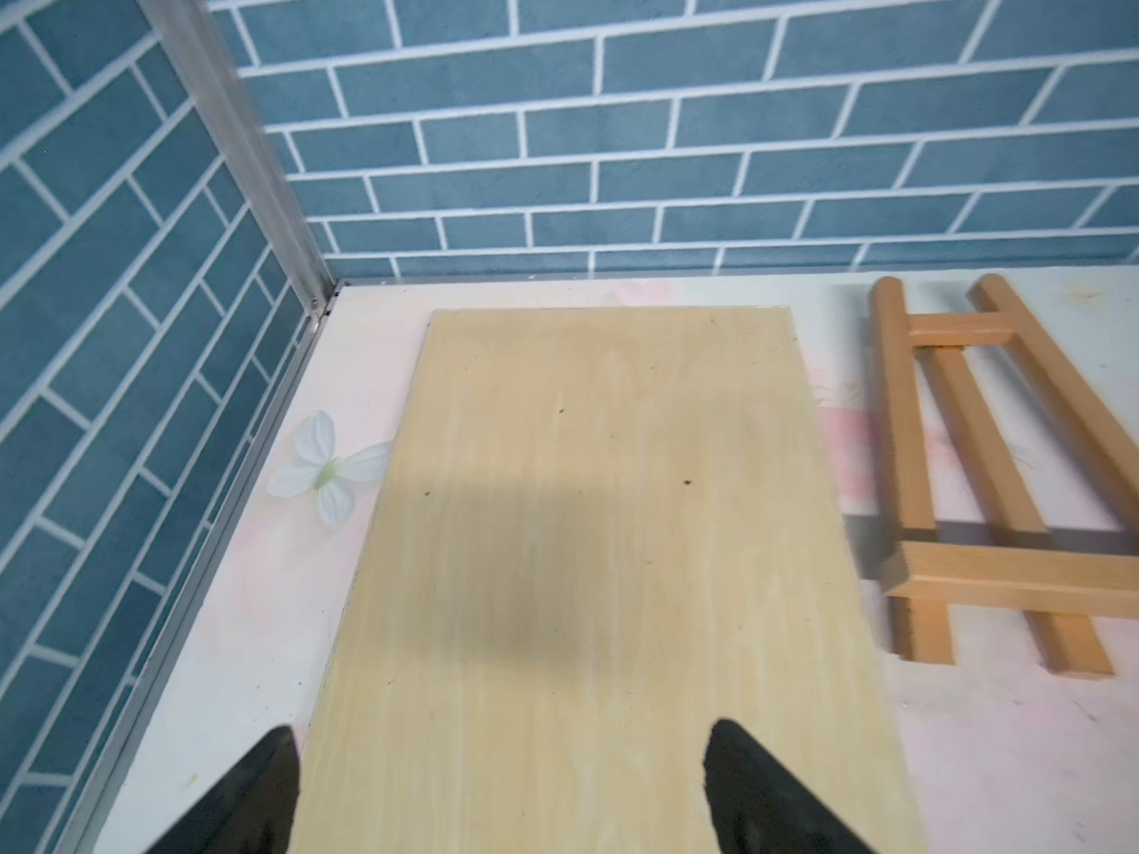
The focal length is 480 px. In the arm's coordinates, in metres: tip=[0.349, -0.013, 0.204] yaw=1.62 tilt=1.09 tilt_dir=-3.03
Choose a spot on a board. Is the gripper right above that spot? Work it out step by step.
Board: pixel (573, 481)
Going straight down, the gripper lands at: (543, 784)
Gap right in the image ≈ 0.029 m
Gap up in the image ≈ 0.167 m
Image right, in the arm's axes = (cos(yaw), sin(yaw)) = (cos(1.62), sin(1.62)) = (-0.049, 0.999)
Image up, in the arm's axes = (-sin(yaw), cos(yaw)) = (-0.999, -0.049)
Move = gap right · image right + gap up · image up = 0.029 · (-0.049, 0.999) + 0.167 · (-0.999, -0.049) = (-0.168, 0.021) m
New position = tip + move = (0.349, -0.013) + (-0.168, 0.021) = (0.181, 0.008) m
Distance to move = √((-0.168)² + 0.021²) = 0.169 m
Lined up (within 0.02 m)? 0.169 ≥ 0.02, so no
